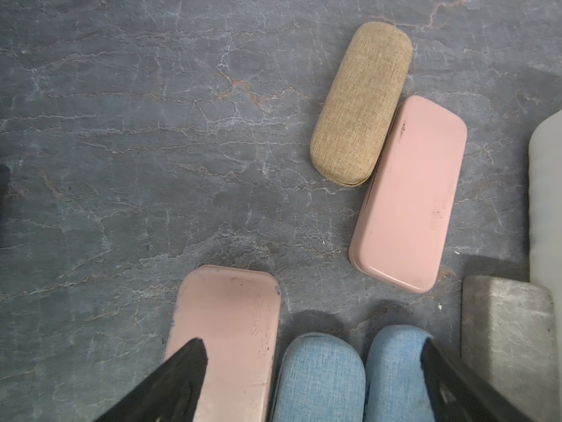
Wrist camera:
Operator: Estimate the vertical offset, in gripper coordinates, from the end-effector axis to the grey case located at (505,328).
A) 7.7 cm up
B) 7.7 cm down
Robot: B) 7.7 cm down
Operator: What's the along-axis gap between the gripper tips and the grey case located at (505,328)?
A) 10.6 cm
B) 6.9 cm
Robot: B) 6.9 cm
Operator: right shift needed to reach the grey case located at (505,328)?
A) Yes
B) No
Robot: A) Yes
